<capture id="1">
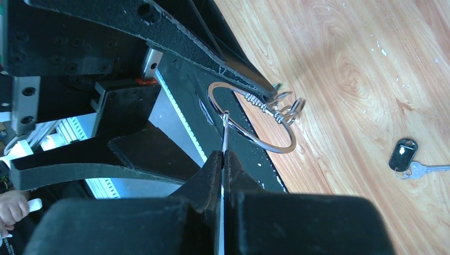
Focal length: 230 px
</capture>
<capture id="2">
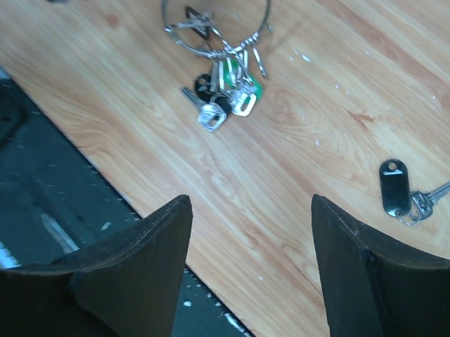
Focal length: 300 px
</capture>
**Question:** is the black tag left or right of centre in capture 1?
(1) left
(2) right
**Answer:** 2

